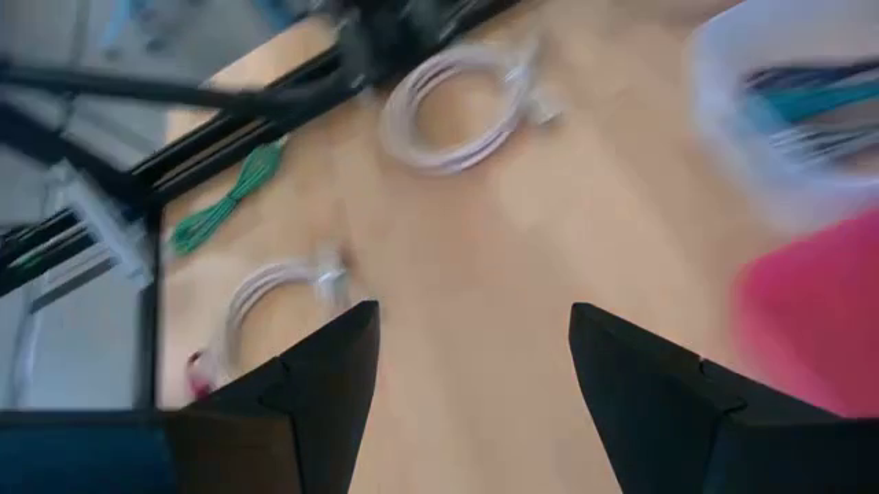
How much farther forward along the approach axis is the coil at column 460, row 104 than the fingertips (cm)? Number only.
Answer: 36.0
